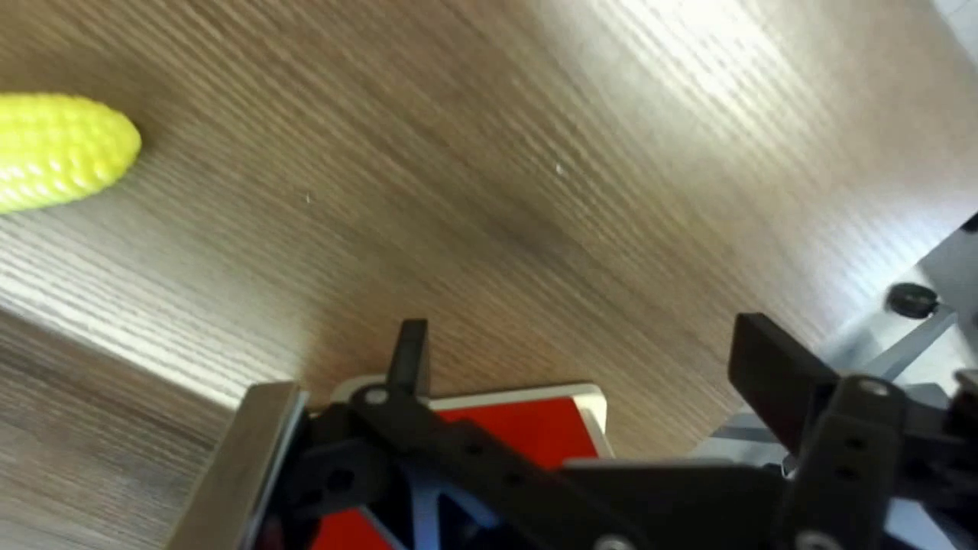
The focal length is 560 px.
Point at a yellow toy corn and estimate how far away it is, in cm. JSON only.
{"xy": [69, 140], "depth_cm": 16.0}
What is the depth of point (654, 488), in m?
0.090
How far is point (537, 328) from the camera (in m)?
0.239
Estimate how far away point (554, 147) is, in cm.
20.5
